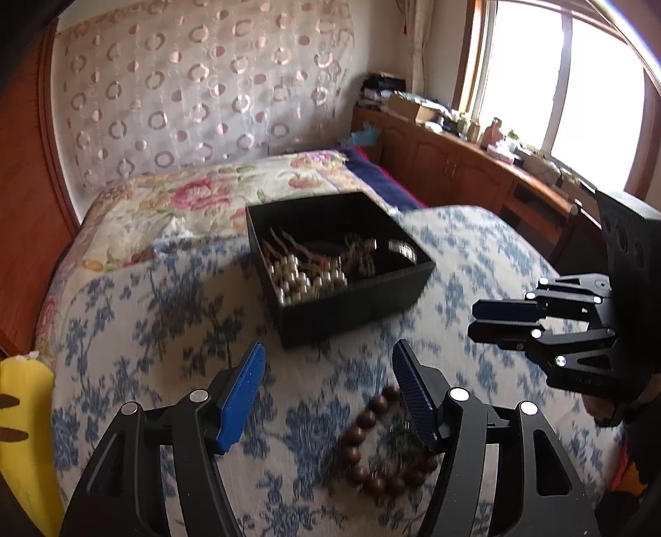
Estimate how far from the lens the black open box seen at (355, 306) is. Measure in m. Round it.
Roughly 0.18 m.
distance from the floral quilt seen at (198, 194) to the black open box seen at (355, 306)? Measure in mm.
My estimate is 1009 mm.
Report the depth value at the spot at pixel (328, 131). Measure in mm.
The camera is 1906 mm from the spot at pixel (328, 131).
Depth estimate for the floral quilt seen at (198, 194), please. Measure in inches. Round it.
36 in from the camera.
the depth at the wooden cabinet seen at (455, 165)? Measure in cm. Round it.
I'd say 126 cm.
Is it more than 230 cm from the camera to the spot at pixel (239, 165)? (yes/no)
No.
